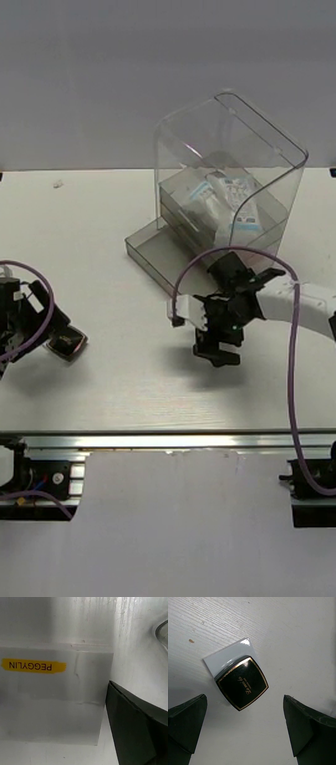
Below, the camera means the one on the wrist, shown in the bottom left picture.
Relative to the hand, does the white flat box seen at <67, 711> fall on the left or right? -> Right, as far as I can tell.
